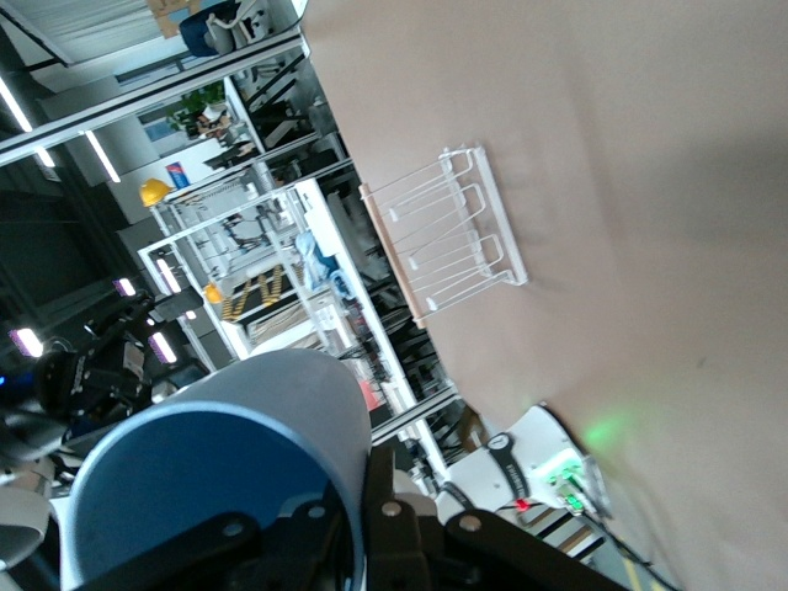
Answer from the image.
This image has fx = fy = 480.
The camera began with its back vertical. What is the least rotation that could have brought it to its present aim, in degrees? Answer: 11°
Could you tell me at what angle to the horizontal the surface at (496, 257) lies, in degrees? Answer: 5°
